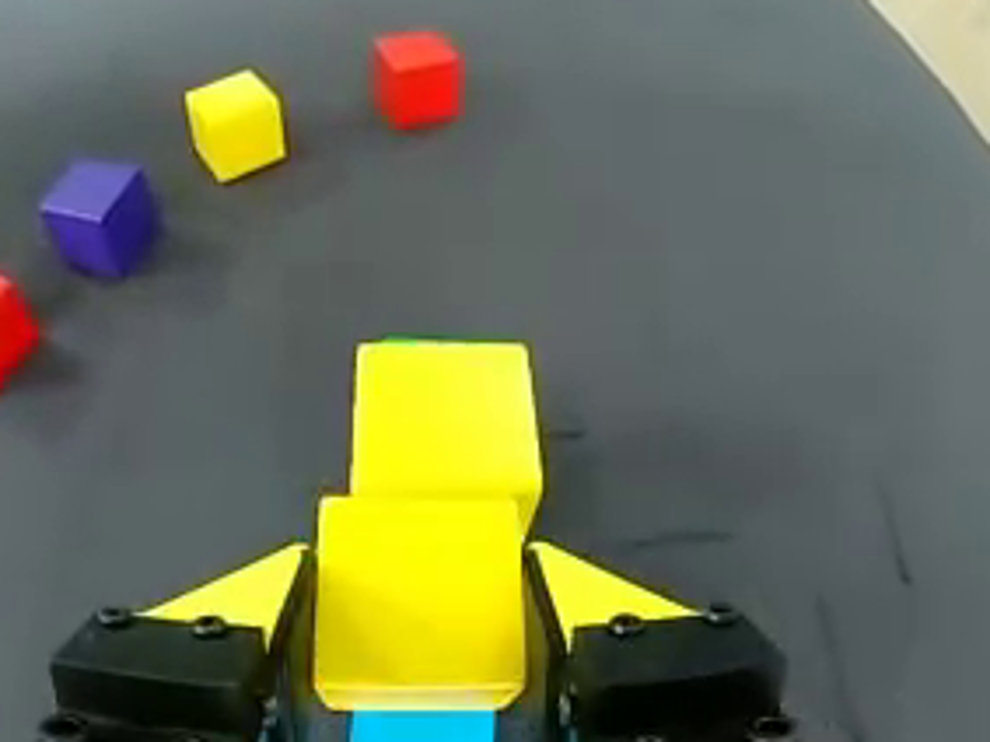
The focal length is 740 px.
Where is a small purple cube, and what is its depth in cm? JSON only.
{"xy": [99, 215], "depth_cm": 23.7}
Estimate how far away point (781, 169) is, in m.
0.31
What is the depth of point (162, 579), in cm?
18.2
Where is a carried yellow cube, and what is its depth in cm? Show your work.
Position in the image: (442, 407)
Edge pixels: (356, 430), (537, 436)
Apparent size = √((537 - 356)² + (436 - 430)²) = 181 px
Physical size ≈ 3.0 cm
Depth = focal length × physical size / apparent size = 740 × 3.0 / 181 = 12.3 cm
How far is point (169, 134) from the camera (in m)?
0.32
